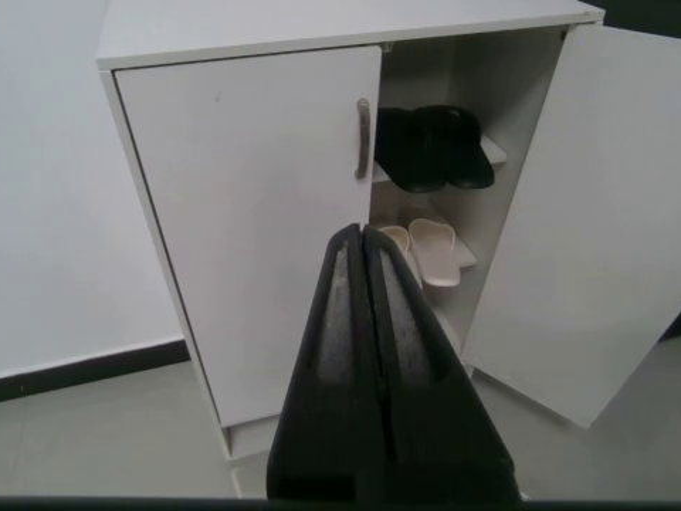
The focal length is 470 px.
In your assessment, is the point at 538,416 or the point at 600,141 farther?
the point at 538,416

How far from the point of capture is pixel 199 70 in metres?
0.346

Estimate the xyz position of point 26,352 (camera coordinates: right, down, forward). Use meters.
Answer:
(-0.554, 0.171, 0.796)

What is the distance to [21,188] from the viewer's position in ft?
2.004

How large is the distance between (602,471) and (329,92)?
2.612 ft

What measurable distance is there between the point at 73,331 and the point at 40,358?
8.8 centimetres

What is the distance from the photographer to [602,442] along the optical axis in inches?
33.17

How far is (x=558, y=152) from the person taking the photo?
51.3cm

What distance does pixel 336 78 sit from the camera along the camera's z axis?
1.266ft

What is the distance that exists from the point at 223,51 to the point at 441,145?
318 mm

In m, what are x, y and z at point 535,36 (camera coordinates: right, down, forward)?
(0.205, -0.231, 0.501)

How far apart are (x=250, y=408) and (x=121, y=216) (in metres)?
0.339

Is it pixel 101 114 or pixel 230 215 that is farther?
pixel 101 114

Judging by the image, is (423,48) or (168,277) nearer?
(168,277)

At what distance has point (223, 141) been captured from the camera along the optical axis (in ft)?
1.274

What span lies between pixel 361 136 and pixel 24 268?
0.580 m

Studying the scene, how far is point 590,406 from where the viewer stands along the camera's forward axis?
0.663 metres

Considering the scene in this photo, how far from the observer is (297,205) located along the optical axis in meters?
0.455

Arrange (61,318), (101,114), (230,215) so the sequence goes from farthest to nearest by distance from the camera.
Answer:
(61,318) → (101,114) → (230,215)

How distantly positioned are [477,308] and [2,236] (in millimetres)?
696

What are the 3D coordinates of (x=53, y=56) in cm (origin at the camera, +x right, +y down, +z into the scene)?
(-33.2, -23.0, 52.7)

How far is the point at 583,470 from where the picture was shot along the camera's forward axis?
0.805m

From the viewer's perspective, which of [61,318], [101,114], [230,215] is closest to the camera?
[230,215]
